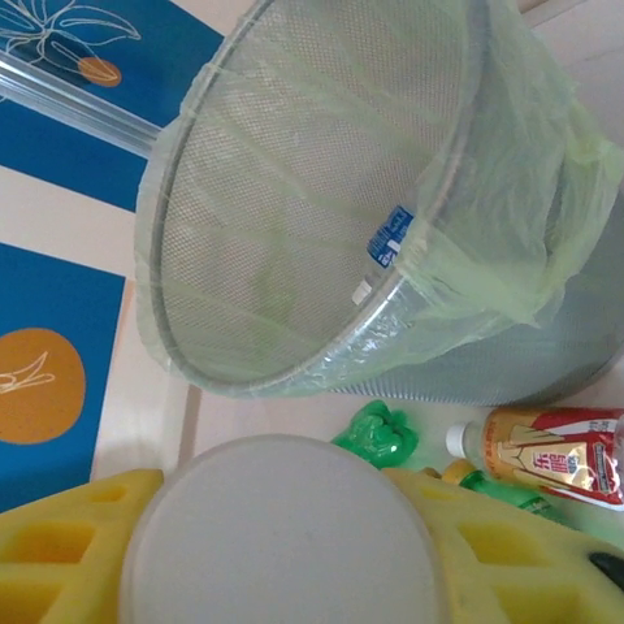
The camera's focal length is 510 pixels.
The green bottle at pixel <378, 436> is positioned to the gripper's right.
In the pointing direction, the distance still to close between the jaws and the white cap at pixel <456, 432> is 25.9 cm.
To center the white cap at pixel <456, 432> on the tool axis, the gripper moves 15.2 cm to the right and 20.1 cm down.
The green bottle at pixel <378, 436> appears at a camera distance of 46.6 cm.
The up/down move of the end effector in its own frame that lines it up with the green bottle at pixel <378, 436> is 23.9 cm down.
